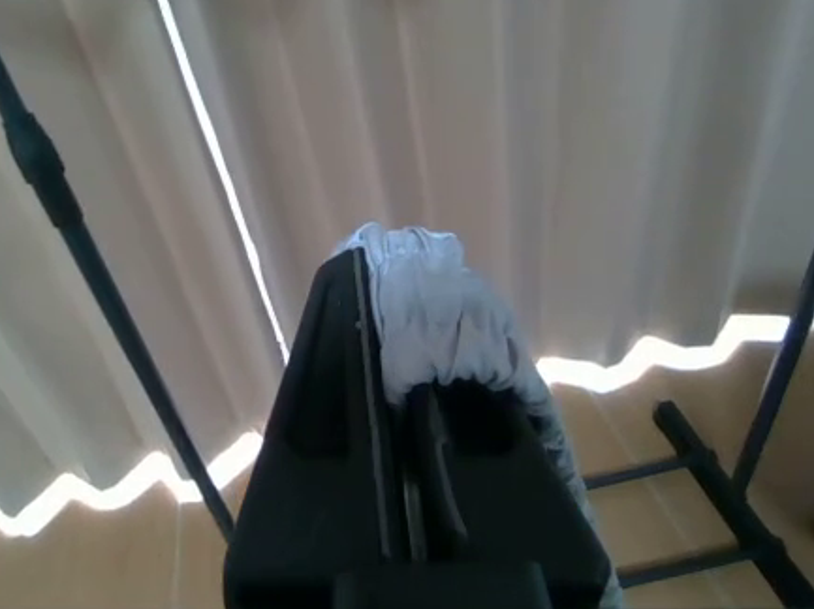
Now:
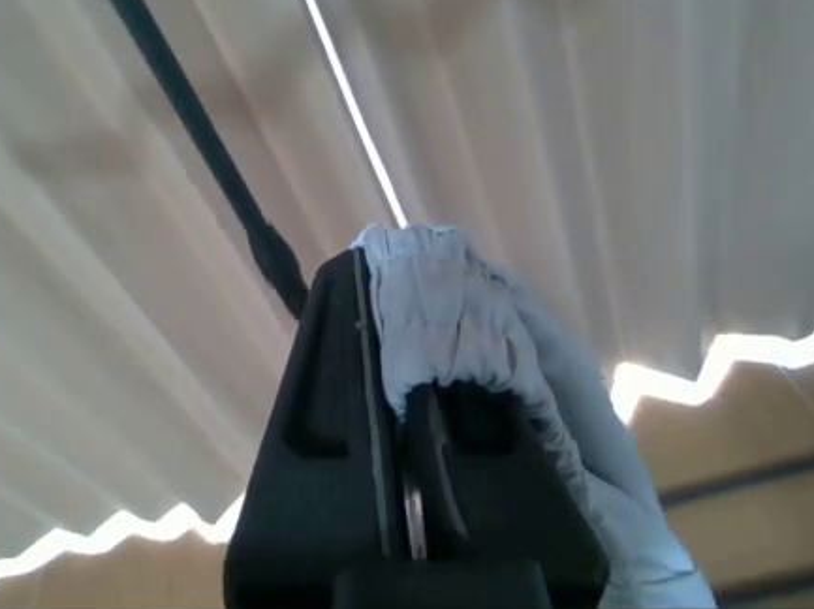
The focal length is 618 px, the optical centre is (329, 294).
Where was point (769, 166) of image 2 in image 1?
[579, 188]
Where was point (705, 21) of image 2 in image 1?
[518, 33]
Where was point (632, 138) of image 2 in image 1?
[455, 138]
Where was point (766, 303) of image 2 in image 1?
[580, 328]
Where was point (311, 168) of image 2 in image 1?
[139, 120]
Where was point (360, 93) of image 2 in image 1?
[190, 44]
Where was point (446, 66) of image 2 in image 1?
[279, 35]
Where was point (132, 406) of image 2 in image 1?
out of view
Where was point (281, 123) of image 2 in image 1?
[109, 66]
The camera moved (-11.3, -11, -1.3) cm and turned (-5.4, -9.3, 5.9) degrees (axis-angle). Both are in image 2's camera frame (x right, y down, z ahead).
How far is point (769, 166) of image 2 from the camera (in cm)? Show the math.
Match in image 1: (579, 188)
Lens distortion: small
With the camera's turn undone = (579, 188) rotated by (5.4, 9.3, -5.9) degrees = (696, 81)
Disparity in y = 81 - 166 = -85 px
Pixels from centre = 81 - 294 = -213 px
Depth = (focal length × move down - pixels from centre × move ahead) / disparity = (618 × (-11) - (-213) × (-1.3)) / (-85) = (-6798 - 276.9) / (-85) = -7074.9 / (-85) = 83.2 cm
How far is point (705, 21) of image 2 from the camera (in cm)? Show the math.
Match in image 1: (518, 33)
Lens distortion: small
With the camera's turn undone = (518, 33) rotated by (5.4, 9.3, -5.9) degrees = (612, -85)
Disparity in y = -85 - 21 = -106 px
Pixels from centre = -85 - 294 = -379 px
Depth = (focal length × move down - pixels from centre × move ahead) / disparity = (618 × (-11) - (-379) × (-1.3)) / (-106) = (-6798 - 492.7) / (-106) = -7290.7 / (-106) = 68.8 cm
